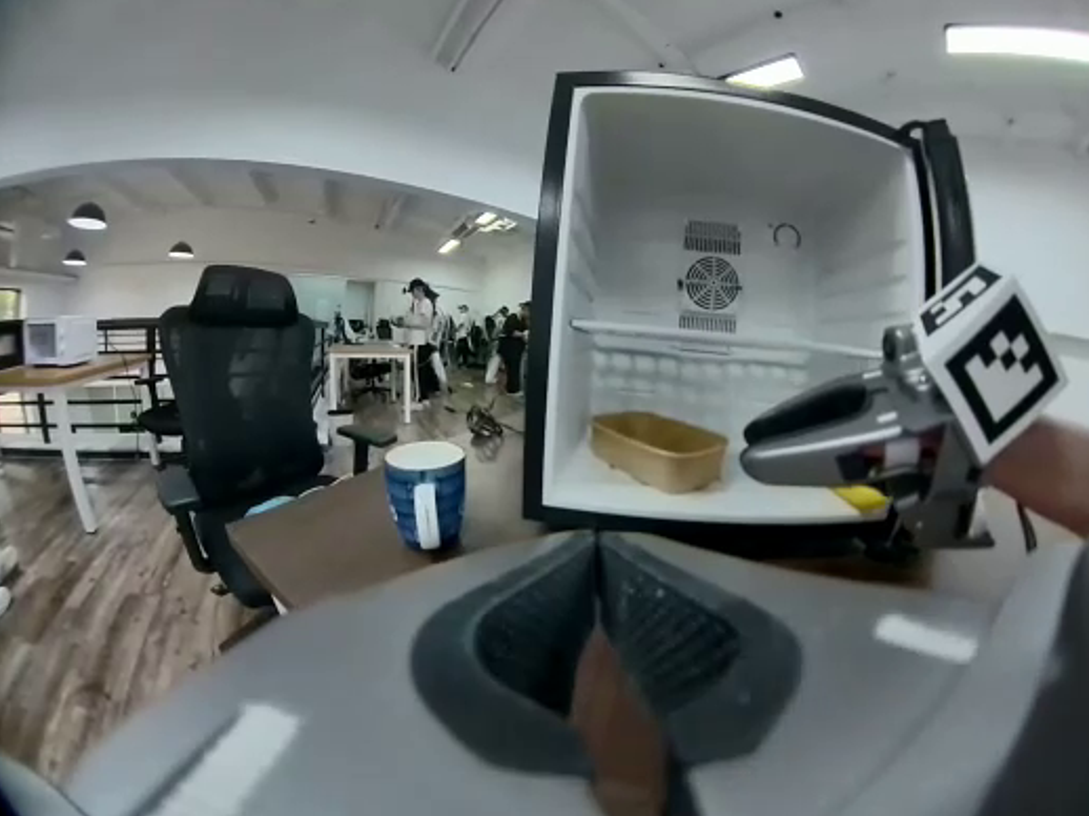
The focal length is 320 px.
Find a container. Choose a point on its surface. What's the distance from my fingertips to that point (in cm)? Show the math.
Where the fingertips would meet: pixel (608, 522), depth ≈ 11.0 cm
Container: pixel (669, 455), depth ≈ 30.5 cm
Ahead = object depth - fingertip depth = 30.5 - 11.0 = 19.5 cm
Right of the fingertips ≈ 7.4 cm
Down from the fingertips ≈ 2.5 cm
Total distance = √(ahead² + right² + down²) = √(19.5² + 7.4² + 2.5²) = 21.0 cm
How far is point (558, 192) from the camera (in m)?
0.267
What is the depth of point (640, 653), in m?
0.077
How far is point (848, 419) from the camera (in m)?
0.160
